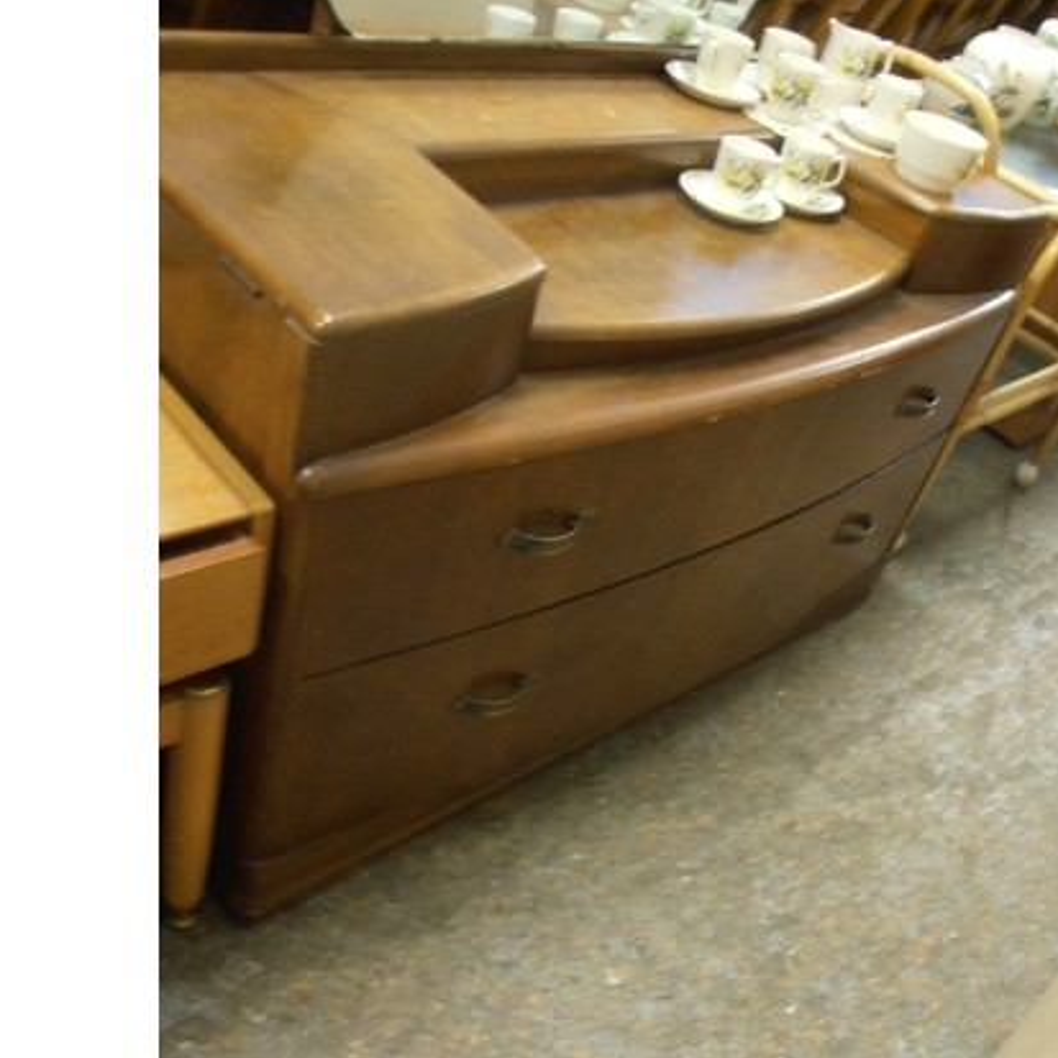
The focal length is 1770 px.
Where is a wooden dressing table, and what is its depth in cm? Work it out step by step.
Pixel: (531, 411)
Edge pixels: (239, 695), (992, 180)
Span in pixels = √((992 − 239)² + (695 − 180)²) = 912 px
Physical span ≈ 93.9 cm
Depth = focal length × physical span ÷ span in pixels = 1770 × 93.9 ÷ 912 = 182.2 cm
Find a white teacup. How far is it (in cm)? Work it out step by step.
Pixel: (936, 152)
Edge pixels: (897, 147), (982, 157)
Span in pixels = √((982 − 897)² + (157 − 147)²) = 86 px
Physical span ≈ 10.2 cm
Depth = focal length × physical span ÷ span in pixels = 1770 × 10.2 ÷ 86 = 209.9 cm
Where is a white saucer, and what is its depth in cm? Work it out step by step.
Pixel: (726, 211)
Edge pixels: (680, 183), (780, 219)
Span in pixels = √((780 − 680)² + (219 − 183)²) = 106 px
Physical span ≈ 12.3 cm
Depth = focal length × physical span ÷ span in pixels = 1770 × 12.3 ÷ 106 = 205.4 cm
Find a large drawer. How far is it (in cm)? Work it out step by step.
Pixel: (552, 680)
Edge pixels: (239, 823), (936, 454)
Span in pixels = √((936 − 239)² + (823 − 454)²) = 789 px
Physical span ≈ 86.7 cm
Depth = focal length × physical span ÷ span in pixels = 1770 × 86.7 ÷ 789 = 194.5 cm
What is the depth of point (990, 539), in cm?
295.0
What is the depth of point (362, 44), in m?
1.905
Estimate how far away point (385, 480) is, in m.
1.596
